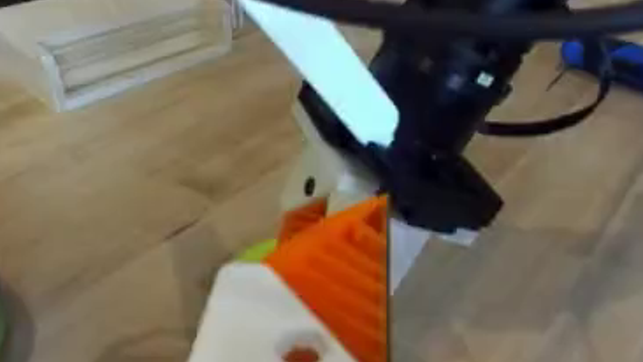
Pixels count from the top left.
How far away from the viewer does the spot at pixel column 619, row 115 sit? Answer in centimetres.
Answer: roughly 60.6 cm
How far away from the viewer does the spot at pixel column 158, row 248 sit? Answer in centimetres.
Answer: roughly 43.3 cm
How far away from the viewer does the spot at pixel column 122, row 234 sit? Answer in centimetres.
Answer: roughly 44.5 cm
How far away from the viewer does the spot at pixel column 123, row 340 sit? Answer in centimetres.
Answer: roughly 37.0 cm
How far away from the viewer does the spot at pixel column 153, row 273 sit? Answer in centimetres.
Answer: roughly 41.5 cm
